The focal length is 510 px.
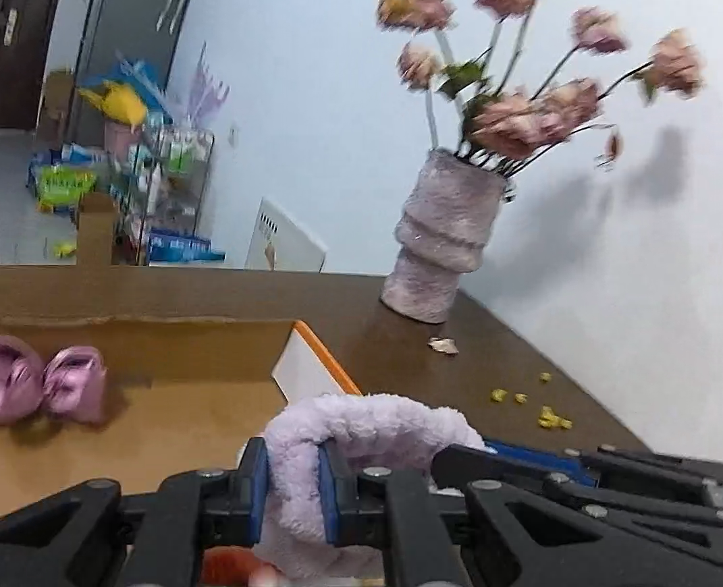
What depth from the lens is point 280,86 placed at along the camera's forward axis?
155.3 centimetres

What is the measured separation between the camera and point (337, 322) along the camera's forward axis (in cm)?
64.5

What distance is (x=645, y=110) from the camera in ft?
2.111

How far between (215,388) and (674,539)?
0.398m

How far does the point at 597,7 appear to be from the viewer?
682 millimetres

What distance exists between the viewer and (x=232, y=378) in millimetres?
455

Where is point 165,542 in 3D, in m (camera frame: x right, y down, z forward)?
(-0.030, 0.039, 0.067)

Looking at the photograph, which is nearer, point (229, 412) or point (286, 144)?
point (229, 412)

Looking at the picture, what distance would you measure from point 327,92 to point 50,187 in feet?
5.788

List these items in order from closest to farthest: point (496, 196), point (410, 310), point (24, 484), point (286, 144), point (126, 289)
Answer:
point (24, 484)
point (126, 289)
point (496, 196)
point (410, 310)
point (286, 144)

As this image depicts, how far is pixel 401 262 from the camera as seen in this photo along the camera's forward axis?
73.2 cm

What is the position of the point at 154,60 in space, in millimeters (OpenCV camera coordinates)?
(-1136, -1363, 2502)

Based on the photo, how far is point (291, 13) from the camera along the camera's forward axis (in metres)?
1.507

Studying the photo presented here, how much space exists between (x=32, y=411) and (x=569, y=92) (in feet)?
2.058

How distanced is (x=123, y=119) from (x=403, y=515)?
263.0 centimetres

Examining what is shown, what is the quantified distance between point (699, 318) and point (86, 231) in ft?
6.788

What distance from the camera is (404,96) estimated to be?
3.604ft

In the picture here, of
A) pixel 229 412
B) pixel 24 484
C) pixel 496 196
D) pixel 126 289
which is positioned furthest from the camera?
pixel 496 196

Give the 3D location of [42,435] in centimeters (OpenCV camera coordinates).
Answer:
(-23.4, 10.4, 31.0)

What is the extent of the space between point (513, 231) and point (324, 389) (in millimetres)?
565

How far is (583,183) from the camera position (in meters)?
0.741

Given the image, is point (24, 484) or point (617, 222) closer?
point (24, 484)

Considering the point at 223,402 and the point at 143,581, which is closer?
the point at 143,581
